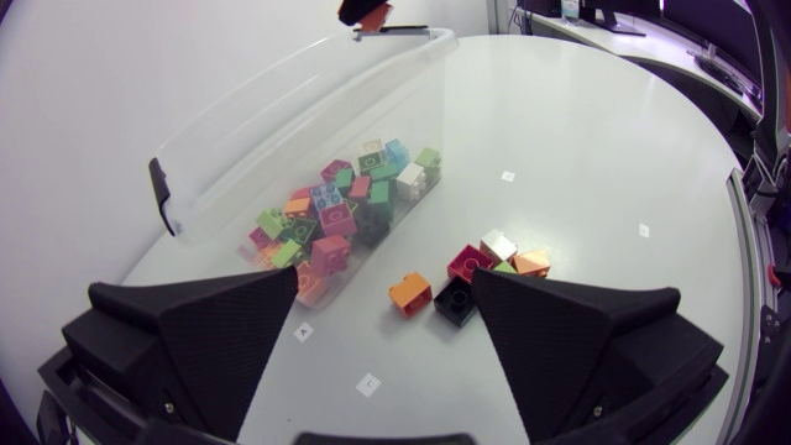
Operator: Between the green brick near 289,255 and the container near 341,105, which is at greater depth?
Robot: green brick
